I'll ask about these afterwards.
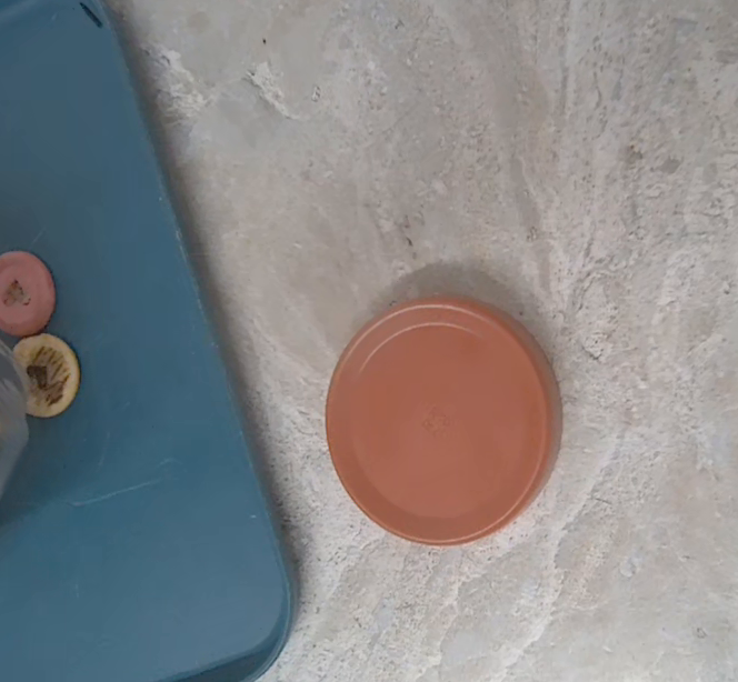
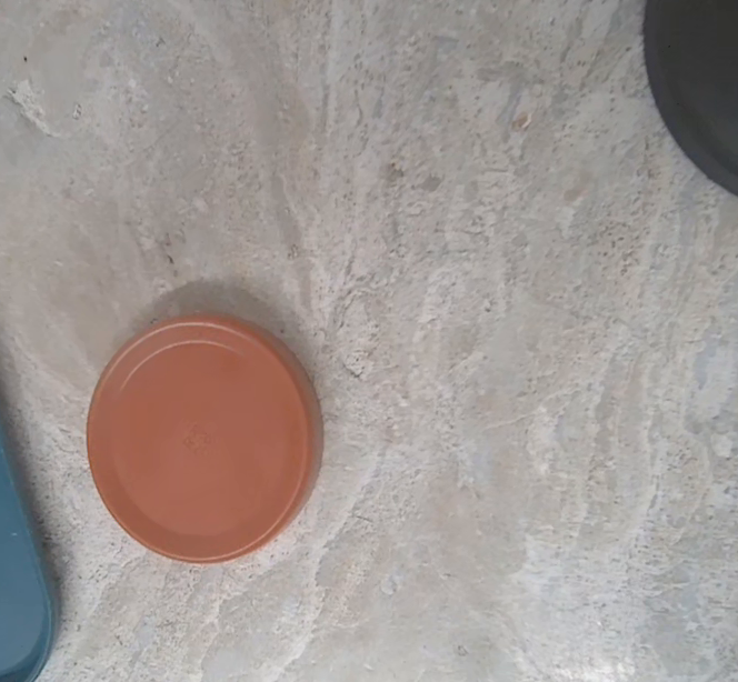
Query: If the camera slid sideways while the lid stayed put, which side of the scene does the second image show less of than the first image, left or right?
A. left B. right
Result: A. left
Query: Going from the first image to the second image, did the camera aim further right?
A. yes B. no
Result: A. yes
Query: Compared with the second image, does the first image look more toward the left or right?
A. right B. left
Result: B. left
